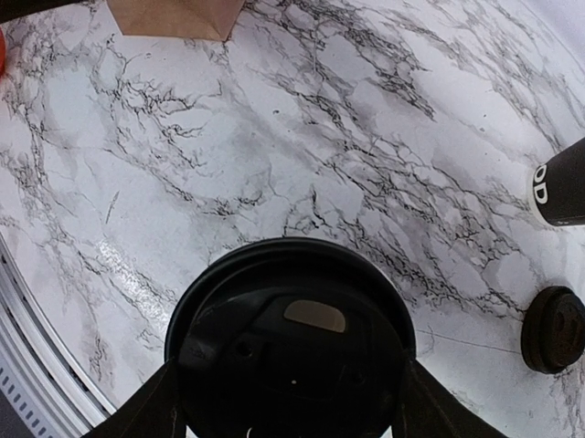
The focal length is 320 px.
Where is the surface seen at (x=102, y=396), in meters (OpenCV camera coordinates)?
(-0.159, 0.157, 0.212)

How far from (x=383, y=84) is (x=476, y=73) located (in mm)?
119

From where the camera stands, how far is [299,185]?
244 mm

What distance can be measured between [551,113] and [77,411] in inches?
23.50

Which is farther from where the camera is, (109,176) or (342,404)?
(109,176)

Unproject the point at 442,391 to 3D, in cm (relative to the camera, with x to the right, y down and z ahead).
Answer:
(4.1, 4.6, 6.6)

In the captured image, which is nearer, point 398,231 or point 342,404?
point 342,404

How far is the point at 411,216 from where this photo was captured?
9.56 inches

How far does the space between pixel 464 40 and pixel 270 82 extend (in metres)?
0.23

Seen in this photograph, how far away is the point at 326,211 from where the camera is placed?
0.792 ft

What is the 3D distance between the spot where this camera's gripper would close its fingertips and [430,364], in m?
0.19

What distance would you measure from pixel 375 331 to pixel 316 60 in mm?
251

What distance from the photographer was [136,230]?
235 mm

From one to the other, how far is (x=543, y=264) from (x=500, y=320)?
79mm

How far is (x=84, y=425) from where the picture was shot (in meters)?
0.21

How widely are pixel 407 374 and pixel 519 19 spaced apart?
1.583 feet

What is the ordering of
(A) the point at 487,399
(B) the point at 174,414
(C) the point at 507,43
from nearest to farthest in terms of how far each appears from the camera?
(B) the point at 174,414 → (A) the point at 487,399 → (C) the point at 507,43

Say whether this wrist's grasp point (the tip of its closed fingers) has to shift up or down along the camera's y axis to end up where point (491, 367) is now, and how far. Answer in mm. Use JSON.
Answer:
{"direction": "down", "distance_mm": 87}

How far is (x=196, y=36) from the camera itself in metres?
0.26

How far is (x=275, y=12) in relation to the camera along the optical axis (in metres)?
0.27

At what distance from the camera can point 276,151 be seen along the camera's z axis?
0.814ft

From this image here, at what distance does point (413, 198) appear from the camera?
24.5 cm

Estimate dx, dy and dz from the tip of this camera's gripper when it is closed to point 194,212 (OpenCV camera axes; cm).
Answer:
(-7.2, -5.5, 14.5)

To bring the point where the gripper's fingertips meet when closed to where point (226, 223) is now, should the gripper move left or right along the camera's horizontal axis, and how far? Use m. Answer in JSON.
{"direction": "left", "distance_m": 0.046}

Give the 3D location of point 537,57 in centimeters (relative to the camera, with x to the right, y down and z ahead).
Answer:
(32.9, -20.8, 28.3)

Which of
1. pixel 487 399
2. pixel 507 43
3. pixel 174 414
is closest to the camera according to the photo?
pixel 174 414
